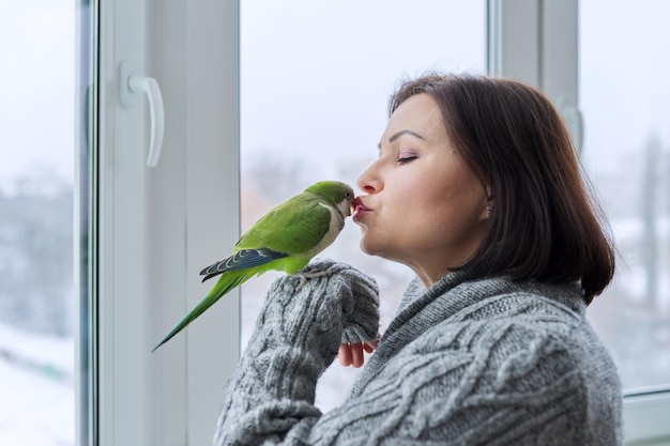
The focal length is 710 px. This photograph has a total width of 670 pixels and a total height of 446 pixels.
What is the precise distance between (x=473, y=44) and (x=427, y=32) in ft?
0.36

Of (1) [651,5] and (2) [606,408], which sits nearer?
(2) [606,408]

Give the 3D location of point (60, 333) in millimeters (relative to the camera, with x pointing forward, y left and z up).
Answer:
(1040, 401, -161)

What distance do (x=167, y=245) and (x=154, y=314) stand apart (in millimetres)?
108

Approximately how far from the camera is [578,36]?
1442 millimetres

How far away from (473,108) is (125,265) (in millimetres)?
555

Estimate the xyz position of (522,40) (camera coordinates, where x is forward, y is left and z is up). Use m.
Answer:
(1.39, -0.37, 0.36)

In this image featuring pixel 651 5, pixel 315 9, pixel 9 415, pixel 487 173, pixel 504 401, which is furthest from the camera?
pixel 651 5

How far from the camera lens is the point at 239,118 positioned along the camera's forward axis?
3.74 ft

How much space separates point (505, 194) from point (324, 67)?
1.66ft

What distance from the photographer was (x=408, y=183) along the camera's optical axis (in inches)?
33.2

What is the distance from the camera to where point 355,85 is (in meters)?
1.26

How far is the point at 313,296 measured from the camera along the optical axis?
2.82ft

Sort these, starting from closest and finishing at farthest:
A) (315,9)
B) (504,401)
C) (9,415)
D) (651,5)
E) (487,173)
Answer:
(504,401) < (487,173) < (9,415) < (315,9) < (651,5)

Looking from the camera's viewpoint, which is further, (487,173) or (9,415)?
(9,415)

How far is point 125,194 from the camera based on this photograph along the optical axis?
1.05 m

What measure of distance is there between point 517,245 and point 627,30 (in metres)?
0.92

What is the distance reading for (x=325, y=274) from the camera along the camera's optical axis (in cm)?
90

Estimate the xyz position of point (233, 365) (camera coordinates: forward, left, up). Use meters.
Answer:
(1.15, 0.16, -0.23)

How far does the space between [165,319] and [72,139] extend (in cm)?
30

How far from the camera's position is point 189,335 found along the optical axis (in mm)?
1108

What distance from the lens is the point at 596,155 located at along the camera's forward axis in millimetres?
1500
